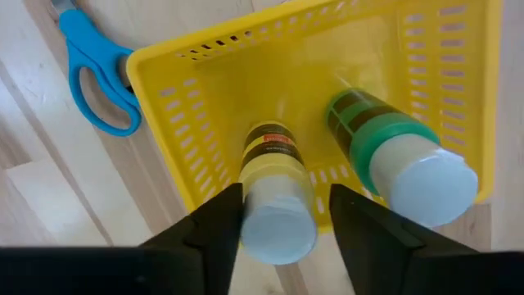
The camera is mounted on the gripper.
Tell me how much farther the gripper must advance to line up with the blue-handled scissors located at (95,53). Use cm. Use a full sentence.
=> Counting only the direction the gripper points, the blue-handled scissors located at (95,53) is ahead of the jaw tips by 7.5 cm.
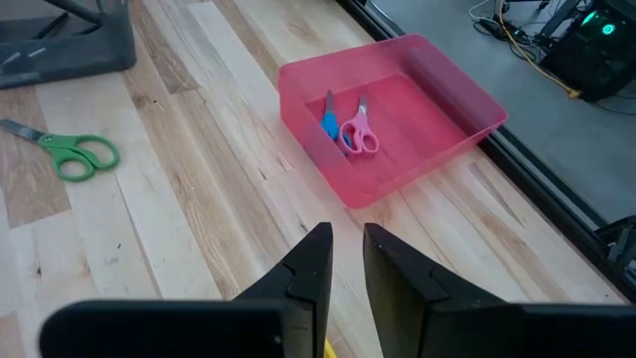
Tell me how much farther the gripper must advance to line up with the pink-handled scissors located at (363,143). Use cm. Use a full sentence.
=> Counting only the direction the gripper points, the pink-handled scissors located at (363,143) is ahead of the jaw tips by 31.0 cm.
